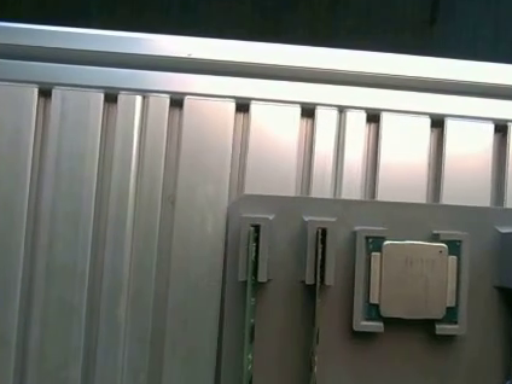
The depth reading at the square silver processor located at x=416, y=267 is 26.6 centimeters.
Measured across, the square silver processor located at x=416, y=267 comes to 3.8 centimeters.
